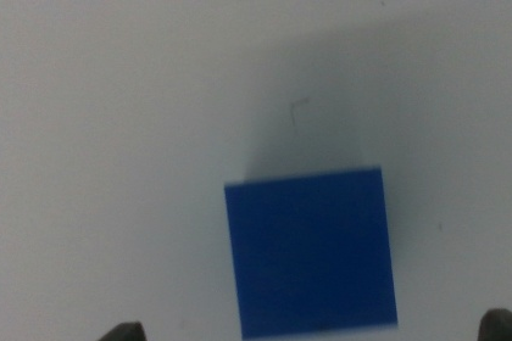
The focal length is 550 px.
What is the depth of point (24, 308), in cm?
23.4
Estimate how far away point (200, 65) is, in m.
0.226
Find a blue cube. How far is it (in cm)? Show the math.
Pixel: (309, 236)
Endpoints: (302, 177), (319, 331)
Size in pixels = sqrt((319 - 302)^2 + (331 - 177)^2) = 155 px
True size ≈ 5.0 cm
Depth = focal length * true size / size in pixels = 550 * 5.0 / 155 = 17.7 cm
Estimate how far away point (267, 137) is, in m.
0.226
